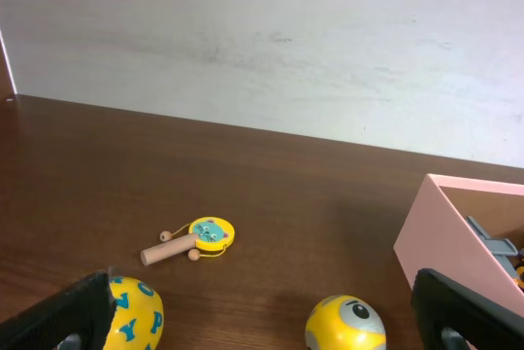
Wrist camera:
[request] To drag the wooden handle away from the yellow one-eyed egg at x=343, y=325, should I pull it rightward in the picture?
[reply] No
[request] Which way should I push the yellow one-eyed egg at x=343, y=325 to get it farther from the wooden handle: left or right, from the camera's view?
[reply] Right
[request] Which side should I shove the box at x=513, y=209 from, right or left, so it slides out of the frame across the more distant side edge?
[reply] Right
